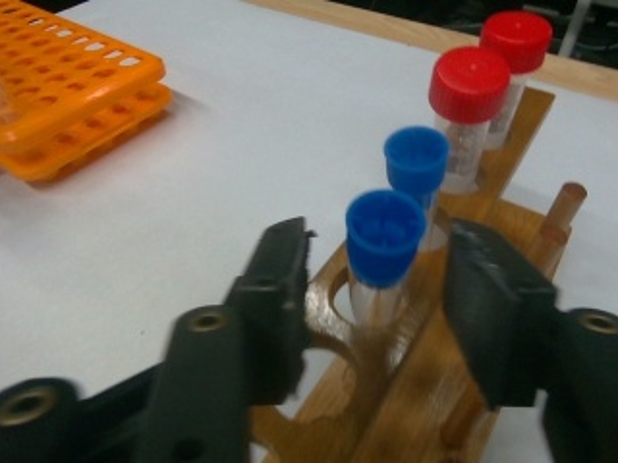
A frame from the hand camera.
Is the separation between the point at 510,114 and the camera under 7.1 cm? (Y/N)
N

Distance of the point at 408,350 from camera < 5 cm? (Y/N)
N

Taking depth into account, what's the distance between the point at 37,81 and the point at 408,350?
around 32.1 cm

Distance of the point at 37,81 from the lens?
around 30.5 cm

